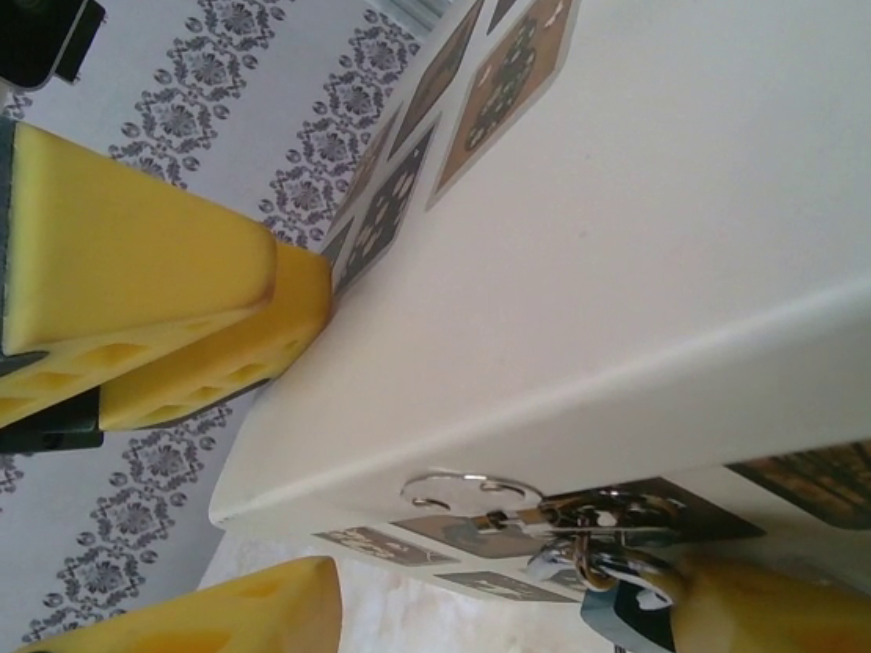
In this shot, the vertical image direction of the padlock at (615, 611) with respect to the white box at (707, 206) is down.
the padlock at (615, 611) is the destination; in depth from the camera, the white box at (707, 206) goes farther
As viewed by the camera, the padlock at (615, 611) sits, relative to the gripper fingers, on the right.
